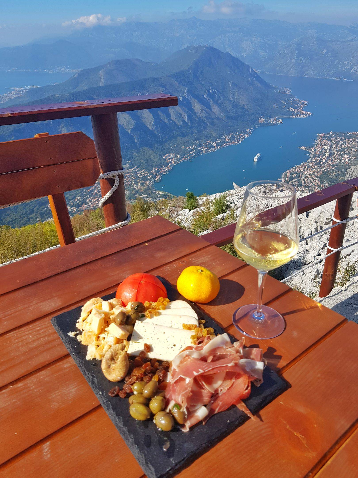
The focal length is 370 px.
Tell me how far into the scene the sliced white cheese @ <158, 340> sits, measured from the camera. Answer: 43.4 cm
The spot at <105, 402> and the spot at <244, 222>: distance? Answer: 26.3 cm
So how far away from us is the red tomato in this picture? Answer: 51.2 cm
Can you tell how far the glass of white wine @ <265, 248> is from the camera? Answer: 46.5 cm
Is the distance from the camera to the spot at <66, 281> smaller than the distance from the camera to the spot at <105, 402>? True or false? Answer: false
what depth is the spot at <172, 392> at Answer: 37.2 cm
